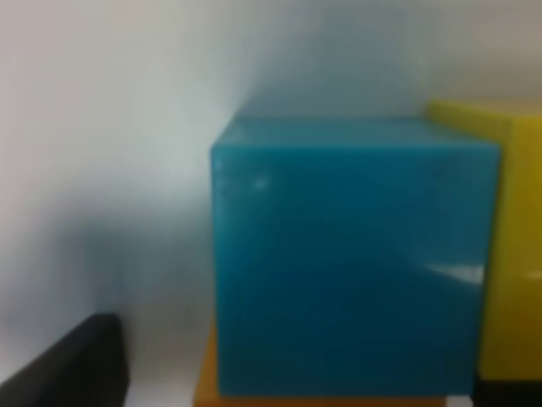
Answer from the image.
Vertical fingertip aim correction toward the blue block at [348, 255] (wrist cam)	up
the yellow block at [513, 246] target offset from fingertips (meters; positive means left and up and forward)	[-0.03, +0.04, -0.03]
